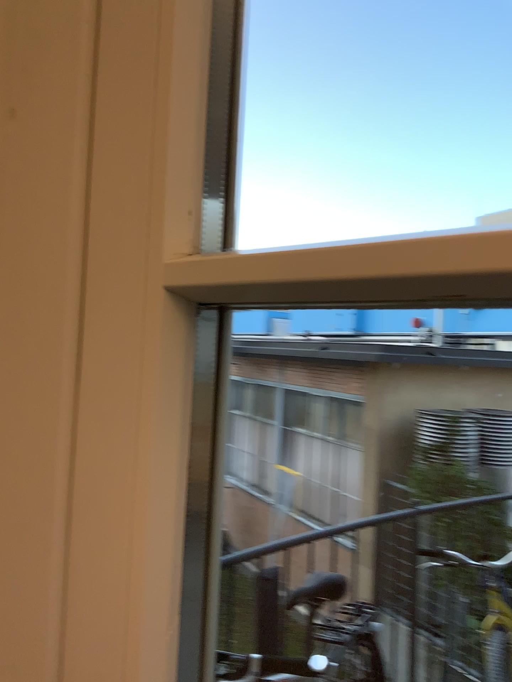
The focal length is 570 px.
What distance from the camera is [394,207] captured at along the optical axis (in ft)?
3.88

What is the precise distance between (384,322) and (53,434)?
92 cm

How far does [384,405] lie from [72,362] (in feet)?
2.85

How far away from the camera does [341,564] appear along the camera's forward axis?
1062 mm

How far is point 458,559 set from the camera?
1.44 m

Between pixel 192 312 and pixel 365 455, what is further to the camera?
pixel 365 455

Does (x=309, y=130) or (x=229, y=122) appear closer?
(x=229, y=122)

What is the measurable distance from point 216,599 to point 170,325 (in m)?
0.20

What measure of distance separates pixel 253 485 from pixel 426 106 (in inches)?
37.9

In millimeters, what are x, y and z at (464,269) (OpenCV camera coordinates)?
(90, -28, 244)

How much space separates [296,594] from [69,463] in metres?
0.61

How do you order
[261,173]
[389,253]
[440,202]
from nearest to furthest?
[389,253] < [261,173] < [440,202]

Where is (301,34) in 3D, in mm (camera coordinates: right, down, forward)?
(72, -463, 879)

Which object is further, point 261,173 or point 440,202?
point 440,202

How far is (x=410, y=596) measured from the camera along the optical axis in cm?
127

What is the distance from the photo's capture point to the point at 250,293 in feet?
1.02

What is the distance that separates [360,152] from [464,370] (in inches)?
26.5

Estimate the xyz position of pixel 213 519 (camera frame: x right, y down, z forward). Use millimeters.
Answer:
(-29, 128, 390)

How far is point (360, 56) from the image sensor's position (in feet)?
3.40

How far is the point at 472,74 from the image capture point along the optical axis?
148 centimetres

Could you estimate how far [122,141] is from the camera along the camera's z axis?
1.27ft

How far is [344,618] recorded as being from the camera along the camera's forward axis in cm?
108

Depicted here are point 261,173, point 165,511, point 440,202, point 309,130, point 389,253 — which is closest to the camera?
point 389,253
